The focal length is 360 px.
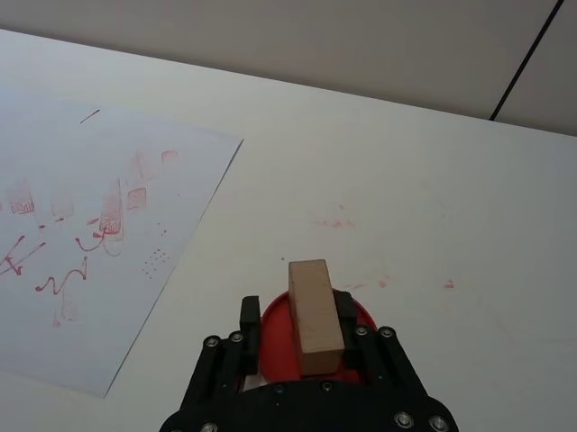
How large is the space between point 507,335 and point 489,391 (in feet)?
0.13

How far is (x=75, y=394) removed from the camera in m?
0.16

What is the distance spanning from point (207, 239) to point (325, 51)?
0.23 meters

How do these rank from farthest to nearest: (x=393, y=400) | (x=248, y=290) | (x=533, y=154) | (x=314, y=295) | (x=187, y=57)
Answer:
1. (x=187, y=57)
2. (x=533, y=154)
3. (x=248, y=290)
4. (x=314, y=295)
5. (x=393, y=400)

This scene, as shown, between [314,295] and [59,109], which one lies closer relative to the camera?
[314,295]

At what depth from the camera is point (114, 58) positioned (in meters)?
0.37

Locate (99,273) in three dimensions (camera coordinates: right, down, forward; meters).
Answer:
(-0.108, 0.033, 0.204)

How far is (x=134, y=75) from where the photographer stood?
0.35m

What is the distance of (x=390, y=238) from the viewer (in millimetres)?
243

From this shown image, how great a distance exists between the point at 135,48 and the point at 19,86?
0.12m

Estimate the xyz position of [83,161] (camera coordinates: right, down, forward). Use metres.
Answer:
(-0.153, -0.041, 0.265)

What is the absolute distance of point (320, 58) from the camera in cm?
35.2

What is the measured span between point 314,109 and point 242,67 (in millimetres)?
97

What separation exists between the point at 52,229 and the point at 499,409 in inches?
10.63

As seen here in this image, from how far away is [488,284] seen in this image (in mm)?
223

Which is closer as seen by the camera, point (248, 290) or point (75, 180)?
point (248, 290)

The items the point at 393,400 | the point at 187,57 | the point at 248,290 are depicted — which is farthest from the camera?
the point at 187,57

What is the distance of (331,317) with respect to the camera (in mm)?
150

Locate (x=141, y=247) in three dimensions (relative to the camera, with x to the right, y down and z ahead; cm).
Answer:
(-9.0, 1.9, 21.8)

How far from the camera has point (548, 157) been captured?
1.068 ft

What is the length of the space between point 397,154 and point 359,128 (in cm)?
4.5

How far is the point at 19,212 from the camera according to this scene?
8.93 inches

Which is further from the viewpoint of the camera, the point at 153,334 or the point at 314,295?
the point at 153,334
